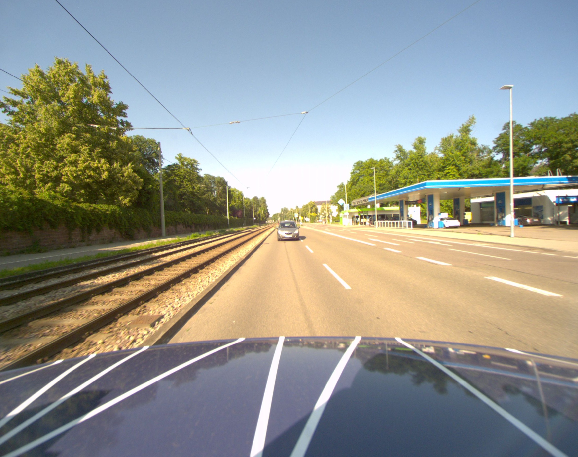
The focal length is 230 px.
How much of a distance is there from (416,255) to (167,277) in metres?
10.0

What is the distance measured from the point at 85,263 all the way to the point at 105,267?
0.93 m

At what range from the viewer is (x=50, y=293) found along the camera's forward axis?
5657 millimetres

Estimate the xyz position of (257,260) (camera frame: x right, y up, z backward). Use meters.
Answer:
(-1.40, -1.40, -9.95)

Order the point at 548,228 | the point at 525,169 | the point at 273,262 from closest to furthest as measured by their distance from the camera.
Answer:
the point at 273,262 → the point at 548,228 → the point at 525,169

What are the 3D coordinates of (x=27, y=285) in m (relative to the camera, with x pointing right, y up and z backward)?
(-7.69, -1.65, -6.42)

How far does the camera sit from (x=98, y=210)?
16.4m

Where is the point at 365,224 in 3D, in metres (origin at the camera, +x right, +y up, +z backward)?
(17.25, 0.95, -52.13)

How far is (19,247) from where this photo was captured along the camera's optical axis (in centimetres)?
1146

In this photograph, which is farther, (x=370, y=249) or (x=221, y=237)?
(x=221, y=237)

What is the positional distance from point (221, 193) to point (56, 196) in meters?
57.5

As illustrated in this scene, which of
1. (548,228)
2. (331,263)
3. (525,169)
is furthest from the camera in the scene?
(525,169)

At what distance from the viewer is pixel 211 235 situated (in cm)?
2653

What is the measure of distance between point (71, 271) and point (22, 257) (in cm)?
559

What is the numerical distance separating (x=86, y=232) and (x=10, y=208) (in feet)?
17.0

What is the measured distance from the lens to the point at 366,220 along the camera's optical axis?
2047 inches

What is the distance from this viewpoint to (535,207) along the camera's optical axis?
103 feet

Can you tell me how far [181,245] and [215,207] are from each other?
142 feet

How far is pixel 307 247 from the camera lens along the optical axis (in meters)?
14.0

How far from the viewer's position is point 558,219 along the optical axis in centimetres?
2925

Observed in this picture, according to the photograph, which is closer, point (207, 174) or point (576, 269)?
point (576, 269)

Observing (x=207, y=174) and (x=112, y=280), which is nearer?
(x=112, y=280)

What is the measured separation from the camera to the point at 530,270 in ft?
23.6
